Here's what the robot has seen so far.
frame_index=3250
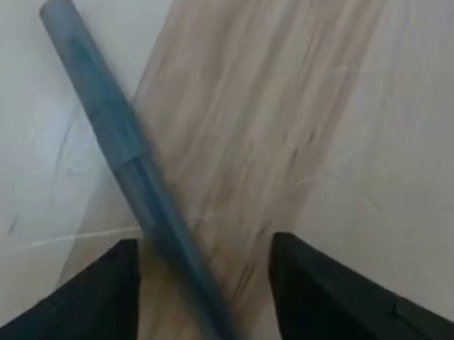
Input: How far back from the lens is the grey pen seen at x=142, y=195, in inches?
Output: 3.7
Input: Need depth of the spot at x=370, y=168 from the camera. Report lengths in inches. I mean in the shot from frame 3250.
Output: 3.9
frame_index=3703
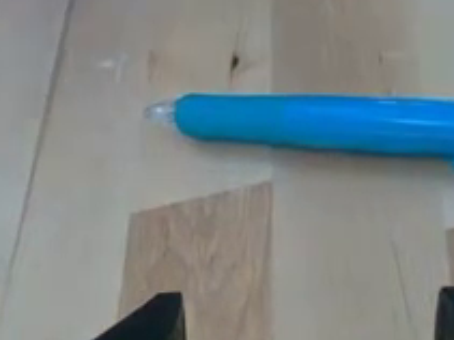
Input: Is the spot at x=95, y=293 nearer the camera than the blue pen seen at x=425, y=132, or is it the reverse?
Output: blue pen seen at x=425, y=132
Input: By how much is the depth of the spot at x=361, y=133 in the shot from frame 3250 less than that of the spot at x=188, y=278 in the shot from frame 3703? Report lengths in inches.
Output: 3.5
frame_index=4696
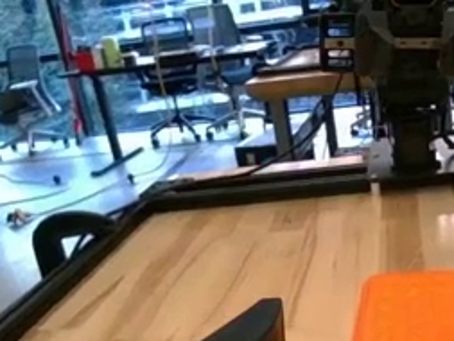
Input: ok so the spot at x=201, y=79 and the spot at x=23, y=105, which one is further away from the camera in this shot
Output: spot at x=23, y=105
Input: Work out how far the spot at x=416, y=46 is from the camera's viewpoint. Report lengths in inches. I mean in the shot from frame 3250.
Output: 3.9
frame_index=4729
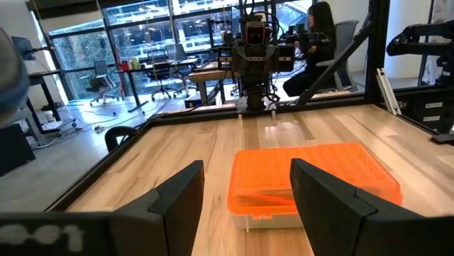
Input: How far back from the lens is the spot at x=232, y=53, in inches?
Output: 22.0
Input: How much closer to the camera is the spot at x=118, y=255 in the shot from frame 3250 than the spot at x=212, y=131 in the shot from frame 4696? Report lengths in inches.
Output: 158.8
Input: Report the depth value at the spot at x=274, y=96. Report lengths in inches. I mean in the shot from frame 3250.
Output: 3.8
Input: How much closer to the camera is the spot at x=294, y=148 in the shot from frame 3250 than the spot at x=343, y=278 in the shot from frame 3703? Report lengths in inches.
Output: 2.7
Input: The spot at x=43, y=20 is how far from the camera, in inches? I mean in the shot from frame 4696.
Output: 189.4
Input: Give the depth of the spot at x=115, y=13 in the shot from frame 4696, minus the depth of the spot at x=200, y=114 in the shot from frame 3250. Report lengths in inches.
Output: 176.0
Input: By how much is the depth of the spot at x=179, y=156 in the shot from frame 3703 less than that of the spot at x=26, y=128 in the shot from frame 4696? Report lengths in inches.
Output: 189.3
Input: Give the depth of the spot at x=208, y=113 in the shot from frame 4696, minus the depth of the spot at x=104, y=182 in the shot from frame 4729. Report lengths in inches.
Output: 144.9
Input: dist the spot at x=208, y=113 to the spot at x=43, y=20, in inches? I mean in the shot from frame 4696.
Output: 61.3
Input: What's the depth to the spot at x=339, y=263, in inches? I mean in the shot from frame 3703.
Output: 6.7
